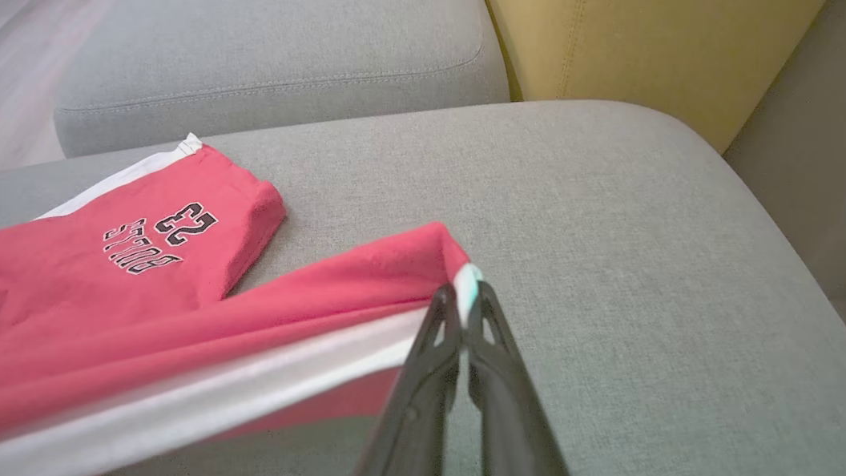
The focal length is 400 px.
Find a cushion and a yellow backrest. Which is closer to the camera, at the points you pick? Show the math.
Cushion: at (261, 35), depth ≈ 44.7 cm
Yellow backrest: at (660, 25), depth ≈ 39.5 cm
Depths: 39.5 < 44.7
Closer: yellow backrest
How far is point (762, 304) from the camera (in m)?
0.236
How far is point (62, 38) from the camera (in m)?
1.192
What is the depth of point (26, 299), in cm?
21.5
